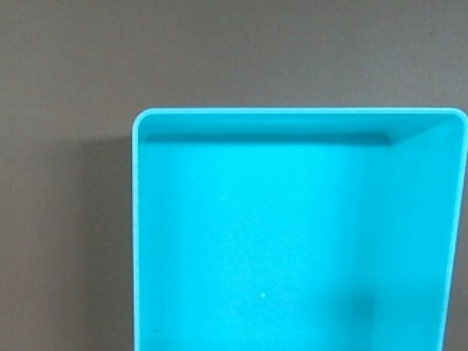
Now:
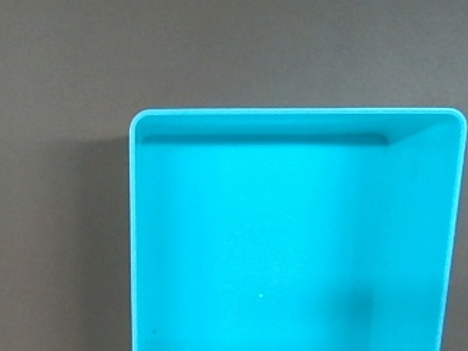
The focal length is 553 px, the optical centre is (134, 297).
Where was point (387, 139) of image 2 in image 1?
[390, 139]
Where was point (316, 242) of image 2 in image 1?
[318, 242]
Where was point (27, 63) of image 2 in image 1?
[30, 62]
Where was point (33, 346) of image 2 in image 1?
[35, 345]
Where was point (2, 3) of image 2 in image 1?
[5, 2]
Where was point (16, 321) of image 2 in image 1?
[18, 320]
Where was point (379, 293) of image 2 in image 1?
[380, 293]
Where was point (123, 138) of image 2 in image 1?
[125, 137]
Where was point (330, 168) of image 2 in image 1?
[333, 168]
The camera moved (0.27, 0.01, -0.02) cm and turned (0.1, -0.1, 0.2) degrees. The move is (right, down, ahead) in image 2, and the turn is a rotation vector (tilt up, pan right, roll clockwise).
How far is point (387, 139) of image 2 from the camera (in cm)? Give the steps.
Match in image 1: (390, 139)
Lens distortion: small
With the camera's turn undone = (390, 139) rotated by (-0.1, 0.1, -0.2) degrees = (390, 139)
Shift in x = 390 - 387 = 3 px, too small to triangulate
Estimated depth ≈ 48.0 cm
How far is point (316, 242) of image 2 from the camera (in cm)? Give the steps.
Match in image 1: (318, 242)
Lens distortion: small
With the camera's turn undone = (318, 242) rotated by (-0.1, 0.1, -0.2) degrees = (319, 242)
Shift in x = 319 - 316 = 3 px, too small to triangulate
Estimated depth ≈ 50.1 cm
